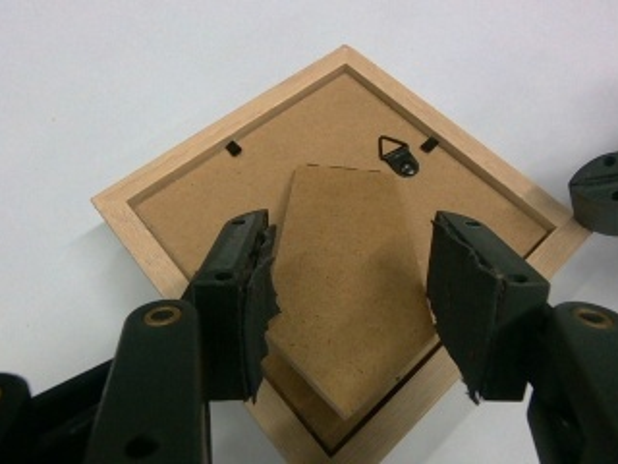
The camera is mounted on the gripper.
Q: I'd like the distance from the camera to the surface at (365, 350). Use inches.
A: 4.2 inches
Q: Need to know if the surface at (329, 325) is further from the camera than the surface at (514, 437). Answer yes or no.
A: no
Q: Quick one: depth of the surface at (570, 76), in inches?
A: 8.4 inches
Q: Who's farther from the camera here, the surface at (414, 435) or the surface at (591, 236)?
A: the surface at (591, 236)
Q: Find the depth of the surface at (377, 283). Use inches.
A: 4.6 inches
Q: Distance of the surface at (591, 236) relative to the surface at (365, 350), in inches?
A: 4.9 inches
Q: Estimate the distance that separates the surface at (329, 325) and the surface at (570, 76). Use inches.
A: 7.8 inches
